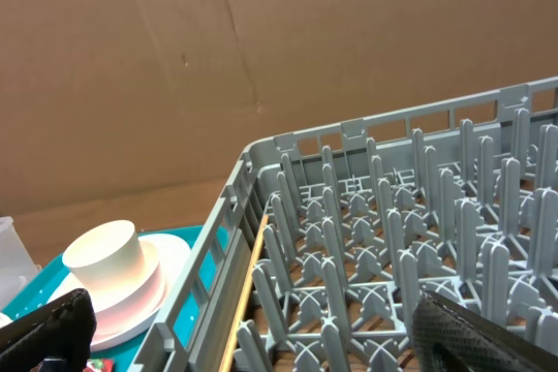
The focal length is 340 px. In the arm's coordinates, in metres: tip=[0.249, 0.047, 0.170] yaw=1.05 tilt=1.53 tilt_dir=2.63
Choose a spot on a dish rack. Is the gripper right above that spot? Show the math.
Dish rack: at (442, 212)
Going straight down, the gripper lands: below the image
Gap right in the image: about 0.149 m
Gap up in the image: about 0.208 m
Image right, in the arm's axes = (cos(yaw), sin(yaw)) = (cos(1.05), sin(1.05)) = (0.498, 0.867)
Image up, in the arm's axes = (-sin(yaw), cos(yaw)) = (-0.867, 0.498)
Move = gap right * image right + gap up * image up = 0.149 * (0.498, 0.867) + 0.208 * (-0.867, 0.498) = (-0.106, 0.233) m
New position = tip + move = (0.249, 0.047) + (-0.106, 0.233) = (0.143, 0.280) m
Length of the move = sqrt((-0.106)^2 + 0.233^2) = 0.256 m
Lined up (within 0.02 m)? 0.256 >= 0.02, so no
